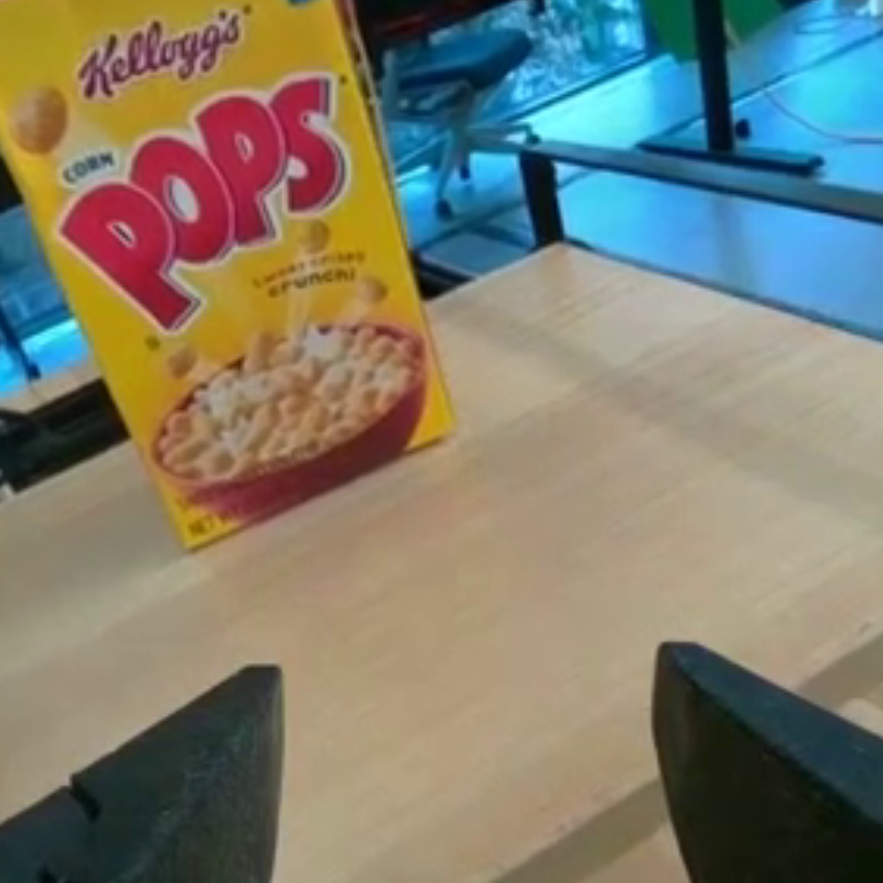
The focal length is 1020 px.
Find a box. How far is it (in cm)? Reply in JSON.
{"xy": [158, 57], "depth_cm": 19.0}
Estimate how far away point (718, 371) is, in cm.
24.3
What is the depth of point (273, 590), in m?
0.22
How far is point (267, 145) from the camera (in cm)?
20.3
